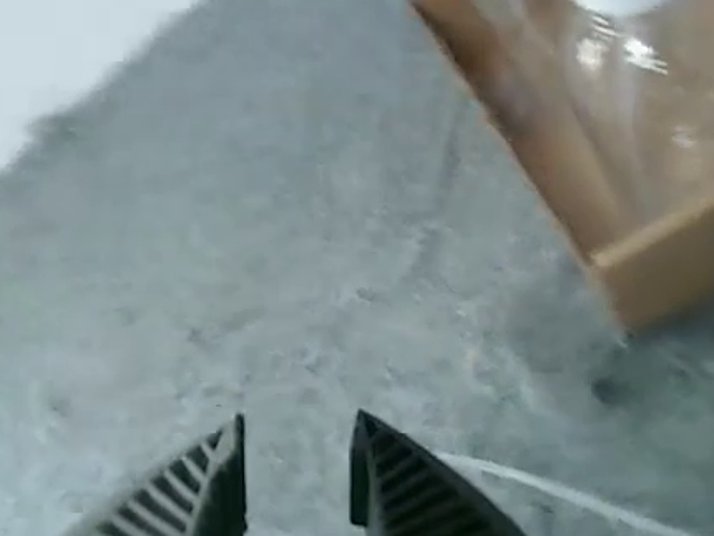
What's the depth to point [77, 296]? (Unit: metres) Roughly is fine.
0.38 metres

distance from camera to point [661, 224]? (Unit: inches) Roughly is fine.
8 inches

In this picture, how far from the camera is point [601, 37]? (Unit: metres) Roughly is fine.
0.28 metres

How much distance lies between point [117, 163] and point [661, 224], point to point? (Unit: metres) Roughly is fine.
0.29 metres

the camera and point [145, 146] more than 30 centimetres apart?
Yes

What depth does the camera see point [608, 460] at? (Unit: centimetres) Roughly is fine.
23 centimetres

